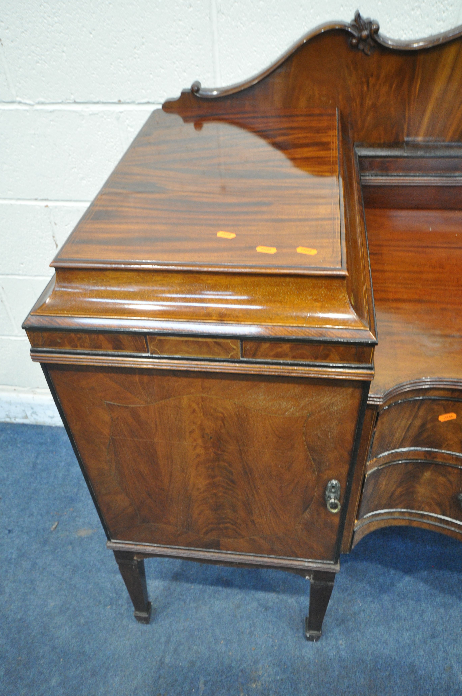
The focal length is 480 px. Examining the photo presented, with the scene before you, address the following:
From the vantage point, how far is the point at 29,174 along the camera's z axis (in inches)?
39.6

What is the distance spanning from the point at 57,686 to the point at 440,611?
756mm

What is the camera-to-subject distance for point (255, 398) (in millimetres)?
552

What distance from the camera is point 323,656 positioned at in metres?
0.91

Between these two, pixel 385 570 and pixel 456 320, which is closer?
pixel 456 320

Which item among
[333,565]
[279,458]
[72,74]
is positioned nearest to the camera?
[279,458]

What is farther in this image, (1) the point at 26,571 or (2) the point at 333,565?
(1) the point at 26,571

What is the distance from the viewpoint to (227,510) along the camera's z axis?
2.26 feet

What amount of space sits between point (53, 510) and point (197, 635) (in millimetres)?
478

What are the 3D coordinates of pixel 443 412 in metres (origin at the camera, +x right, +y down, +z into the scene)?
(0.29, 0.09, 0.65)

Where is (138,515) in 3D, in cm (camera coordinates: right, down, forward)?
(-14, 25, 72)

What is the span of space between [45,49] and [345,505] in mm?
926

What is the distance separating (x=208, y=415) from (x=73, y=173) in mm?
675

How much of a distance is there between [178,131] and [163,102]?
0.16 metres

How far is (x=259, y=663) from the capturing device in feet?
2.98

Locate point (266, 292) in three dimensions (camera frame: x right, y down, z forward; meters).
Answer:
(0.04, -0.06, 0.49)

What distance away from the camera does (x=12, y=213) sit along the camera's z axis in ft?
3.48

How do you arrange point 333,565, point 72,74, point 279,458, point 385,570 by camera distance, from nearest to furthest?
1. point 279,458
2. point 333,565
3. point 72,74
4. point 385,570

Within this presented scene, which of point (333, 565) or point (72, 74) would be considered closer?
point (333, 565)

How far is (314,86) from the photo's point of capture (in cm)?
76

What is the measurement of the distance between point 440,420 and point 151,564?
29.0 inches

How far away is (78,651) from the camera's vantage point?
931 millimetres

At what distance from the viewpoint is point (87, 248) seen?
0.53 meters
